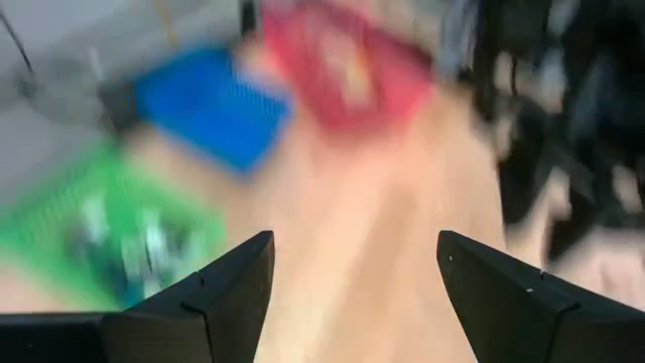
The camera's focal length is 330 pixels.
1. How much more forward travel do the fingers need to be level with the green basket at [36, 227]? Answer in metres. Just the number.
0.151
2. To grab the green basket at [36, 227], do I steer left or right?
left
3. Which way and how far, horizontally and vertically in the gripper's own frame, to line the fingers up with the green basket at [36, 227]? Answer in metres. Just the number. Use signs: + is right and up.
-0.258, -0.074
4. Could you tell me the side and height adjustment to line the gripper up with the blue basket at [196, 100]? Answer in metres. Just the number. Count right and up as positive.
-0.181, 0.014
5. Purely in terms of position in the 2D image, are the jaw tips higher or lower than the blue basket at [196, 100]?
lower
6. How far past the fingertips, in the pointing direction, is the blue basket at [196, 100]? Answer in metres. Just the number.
0.343
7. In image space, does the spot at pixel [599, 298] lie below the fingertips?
yes
